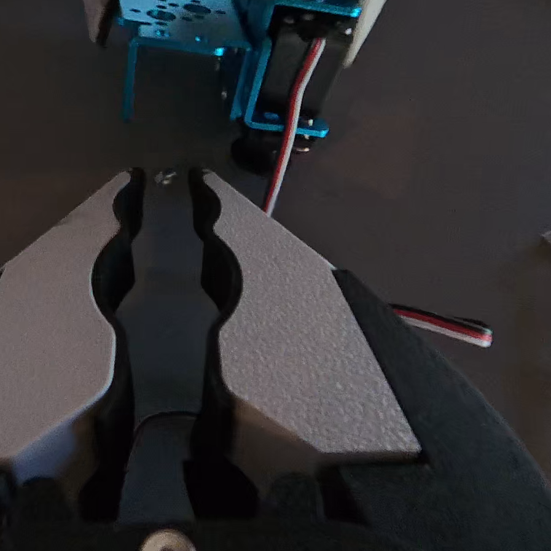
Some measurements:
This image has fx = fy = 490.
- From the camera, how far is the small shiny screw seen at (x=165, y=177), in centimetres?
= 15.5
- Compute the depth of the black servo seen at (x=294, y=62) in camera coordinates. [centimetres]
= 12.7
- The spot at (x=255, y=219) is how far from the camera, in centimetres?
= 11.1
- For my depth test, please say which of the spot at (x=40, y=389) and the spot at (x=238, y=160) is the farther object.
= spot at (x=238, y=160)
